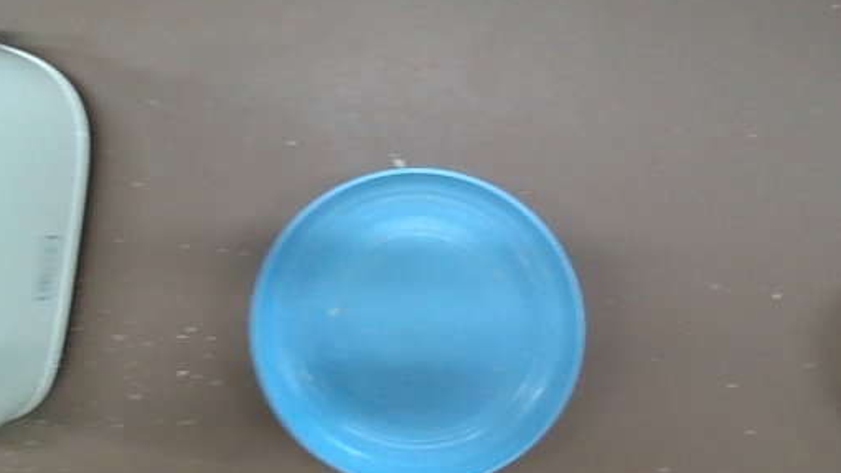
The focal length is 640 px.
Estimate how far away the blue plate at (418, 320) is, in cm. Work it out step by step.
Real size ≈ 19.9 cm
Opposite edges: (251, 328), (584, 328)
Size in the image = 584 - 251 = 333 px
Depth = focal length * real size / size in the image = 640 * 19.9 / 333 = 38.2 cm
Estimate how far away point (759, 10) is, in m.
0.38
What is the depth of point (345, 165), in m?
0.39
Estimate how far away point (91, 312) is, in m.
0.41
